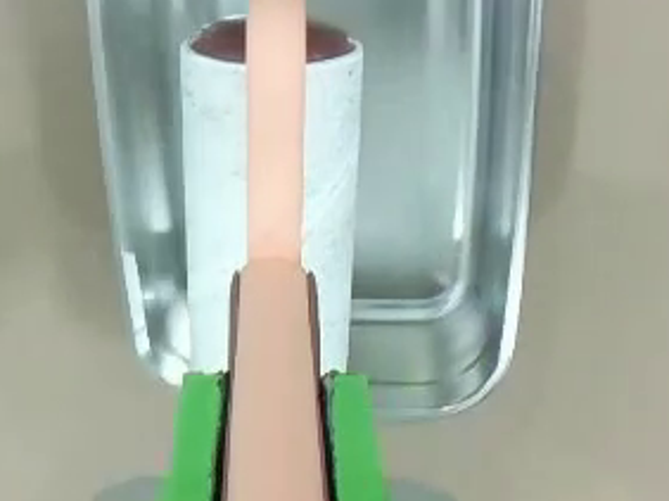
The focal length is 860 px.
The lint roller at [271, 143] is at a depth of 16 cm.
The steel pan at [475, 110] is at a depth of 29 cm.
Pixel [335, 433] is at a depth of 13 cm.
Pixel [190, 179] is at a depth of 19 cm.
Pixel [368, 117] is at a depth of 30 cm.
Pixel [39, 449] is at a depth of 38 cm.
